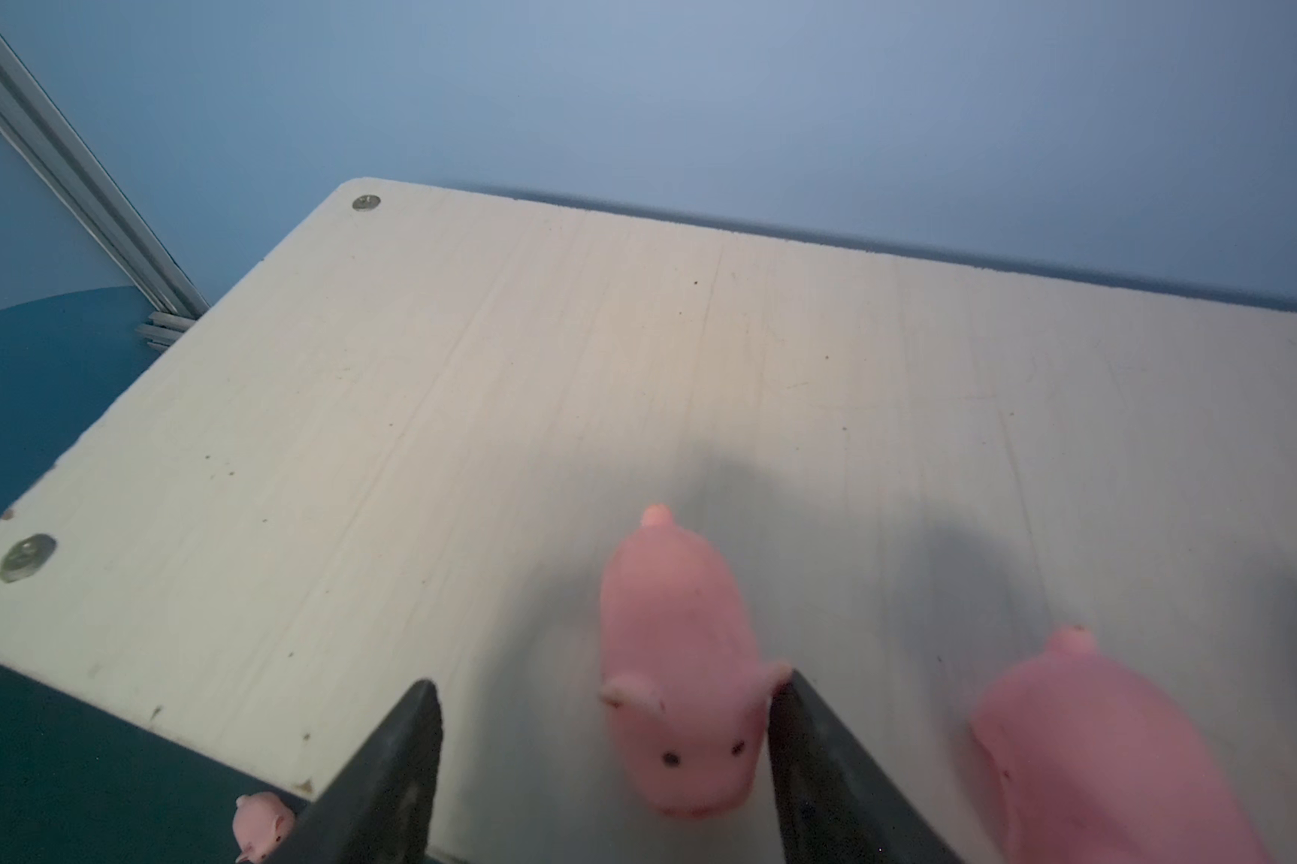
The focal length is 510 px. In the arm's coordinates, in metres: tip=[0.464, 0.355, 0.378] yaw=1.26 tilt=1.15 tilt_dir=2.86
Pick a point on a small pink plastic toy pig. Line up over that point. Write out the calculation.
Small pink plastic toy pig: pixel (1126, 821)
Where the gripper would land: (589, 716)
Gap right in the picture ≈ 0.079 m
Gap up in the picture ≈ -0.019 m
Picture right, in the arm's axes = (cos(yaw), sin(yaw)) = (cos(1.26), sin(1.26)) = (0.306, 0.952)
Picture up, in the arm's axes = (-sin(yaw), cos(yaw)) = (-0.952, 0.306)
Move = gap right × picture right + gap up × picture up = 0.079 × (0.306, 0.952) + (-0.019) × (-0.952, 0.306) = (0.042, 0.069) m
New position = tip + move = (0.464, 0.355) + (0.042, 0.069) = (0.506, 0.424) m
Distance to move = √(0.042² + 0.069²) = 0.081 m
Already lined up (within 0.02 m)? 0.081 ≥ 0.02, so no
